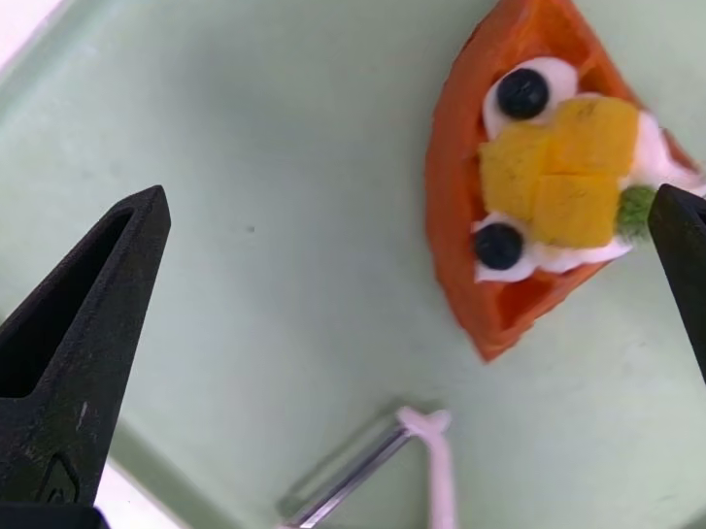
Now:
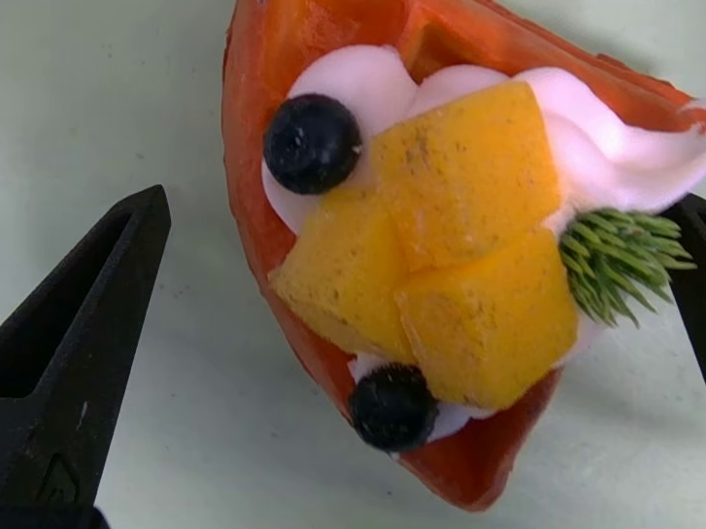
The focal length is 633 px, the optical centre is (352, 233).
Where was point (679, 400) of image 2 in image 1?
[618, 363]
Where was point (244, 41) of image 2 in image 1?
[498, 33]
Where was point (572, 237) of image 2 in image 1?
[628, 193]
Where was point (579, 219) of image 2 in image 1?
[633, 188]
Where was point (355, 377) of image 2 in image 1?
[475, 230]
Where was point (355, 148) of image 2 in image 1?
[546, 103]
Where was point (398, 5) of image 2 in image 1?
[584, 51]
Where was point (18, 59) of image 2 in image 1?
out of view
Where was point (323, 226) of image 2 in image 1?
[514, 133]
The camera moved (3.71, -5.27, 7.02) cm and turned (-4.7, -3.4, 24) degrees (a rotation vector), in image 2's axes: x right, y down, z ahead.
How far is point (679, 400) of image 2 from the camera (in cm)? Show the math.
Match in image 1: (618, 363)
Lens distortion: small
With the camera's turn undone = (618, 363) rotated by (4.7, 3.4, -24) degrees = (681, 185)
Parallax in y = 185 - 400 = -215 px
Pixels from centre = 185 - 233 = -48 px
Depth = (focal length * move down - pixels from centre * move ahead) / parallax = (633 * (-5.27) - (-48) * 7.02) / (-215) = (-3335.91 - (-336.96)) / (-215) = -2998.95 / (-215) = 13.9 cm
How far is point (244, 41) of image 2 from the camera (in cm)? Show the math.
Match in image 1: (498, 33)
Lens distortion: small
With the camera's turn undone = (498, 33) rotated by (4.7, 3.4, -24) degrees = (433, -80)
Parallax in x = 433 - 244 = 189 px
Pixels from centre = 433 - 352 = 81 px
Depth = (focal length * move right - pixels from centre * move ahead) / parallax = (633 * 3.71 - 81 * 7.02) / 189 = (2348.43 - 568.62) / 189 = 1779.81 / 189 = 9.4 cm
